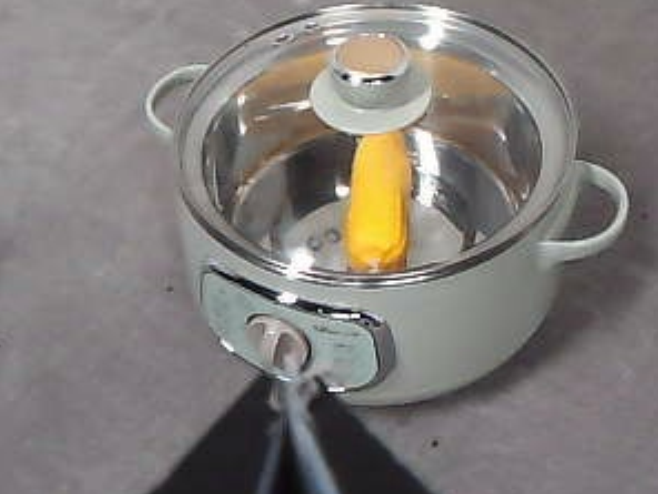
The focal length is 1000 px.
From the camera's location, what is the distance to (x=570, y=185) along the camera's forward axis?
568 millimetres

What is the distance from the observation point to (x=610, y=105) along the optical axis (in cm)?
78.8

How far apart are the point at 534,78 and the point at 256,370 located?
9.93 inches

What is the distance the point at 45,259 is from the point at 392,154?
26.4 cm

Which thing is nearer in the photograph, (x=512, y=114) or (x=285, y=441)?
(x=285, y=441)

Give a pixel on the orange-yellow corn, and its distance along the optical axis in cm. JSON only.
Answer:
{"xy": [381, 201], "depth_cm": 61.0}

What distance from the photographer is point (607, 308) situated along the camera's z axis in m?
0.667

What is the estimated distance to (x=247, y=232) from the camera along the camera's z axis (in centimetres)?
66.3

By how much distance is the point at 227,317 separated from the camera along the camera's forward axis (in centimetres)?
57.2

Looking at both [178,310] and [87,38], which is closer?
[178,310]

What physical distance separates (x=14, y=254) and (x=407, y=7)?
33.0 centimetres

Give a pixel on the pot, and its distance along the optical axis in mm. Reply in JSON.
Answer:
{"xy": [425, 317], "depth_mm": 539}

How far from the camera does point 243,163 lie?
2.152 ft

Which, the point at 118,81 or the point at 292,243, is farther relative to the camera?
the point at 118,81

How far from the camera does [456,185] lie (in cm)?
68.2

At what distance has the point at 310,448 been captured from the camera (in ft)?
0.352

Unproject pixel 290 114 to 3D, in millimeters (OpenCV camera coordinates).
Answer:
(-26, -89, 670)

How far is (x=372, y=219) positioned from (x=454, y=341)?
0.092 meters

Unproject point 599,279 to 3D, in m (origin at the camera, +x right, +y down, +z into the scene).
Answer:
(0.182, 0.021, 0.684)
